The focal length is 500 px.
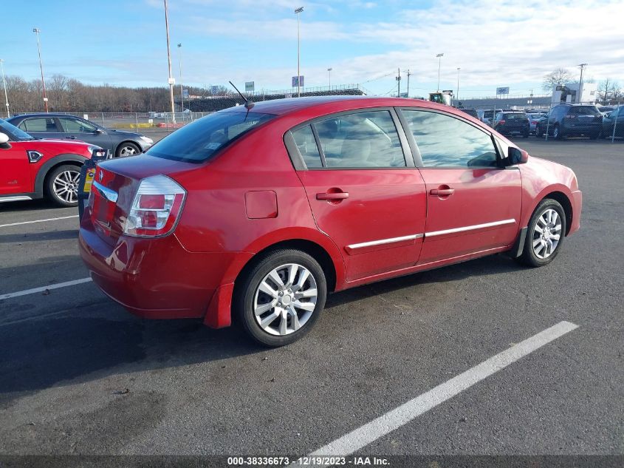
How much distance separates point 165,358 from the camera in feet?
11.3

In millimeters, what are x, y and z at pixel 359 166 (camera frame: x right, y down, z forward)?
(356, -506, 3762)

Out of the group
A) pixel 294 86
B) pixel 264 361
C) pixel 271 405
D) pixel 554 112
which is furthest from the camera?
pixel 294 86

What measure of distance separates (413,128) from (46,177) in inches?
258

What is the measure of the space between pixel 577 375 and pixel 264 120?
8.84 ft

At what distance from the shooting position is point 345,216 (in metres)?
3.61

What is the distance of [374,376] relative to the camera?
125 inches

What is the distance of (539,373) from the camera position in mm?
3188

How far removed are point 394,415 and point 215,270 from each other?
1.38m

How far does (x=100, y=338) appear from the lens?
368 cm

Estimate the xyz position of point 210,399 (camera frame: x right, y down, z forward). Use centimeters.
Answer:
(-60, 98, 295)

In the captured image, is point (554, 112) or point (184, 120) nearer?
point (554, 112)

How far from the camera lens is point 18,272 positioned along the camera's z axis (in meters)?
5.11

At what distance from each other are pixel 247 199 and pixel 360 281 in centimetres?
122

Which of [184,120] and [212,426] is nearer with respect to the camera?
[212,426]

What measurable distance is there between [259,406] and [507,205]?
3.02m

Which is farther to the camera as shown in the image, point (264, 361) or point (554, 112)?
point (554, 112)

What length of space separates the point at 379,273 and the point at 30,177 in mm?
6424

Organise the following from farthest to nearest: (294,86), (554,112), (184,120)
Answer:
(294,86), (184,120), (554,112)

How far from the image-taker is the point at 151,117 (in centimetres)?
4778

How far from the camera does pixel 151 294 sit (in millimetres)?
3104

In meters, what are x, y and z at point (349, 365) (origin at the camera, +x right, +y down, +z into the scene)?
(0.25, 0.87, 3.32)

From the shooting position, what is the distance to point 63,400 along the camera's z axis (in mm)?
2928
